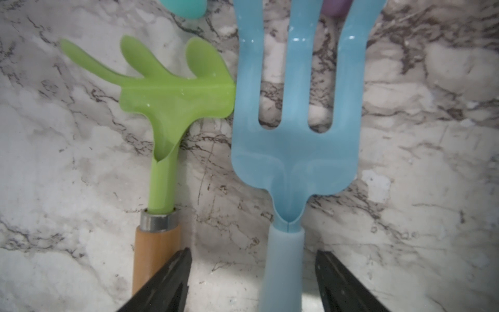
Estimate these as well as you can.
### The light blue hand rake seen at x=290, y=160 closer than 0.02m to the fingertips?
no

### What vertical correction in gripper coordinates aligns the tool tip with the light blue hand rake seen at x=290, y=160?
0.048m up

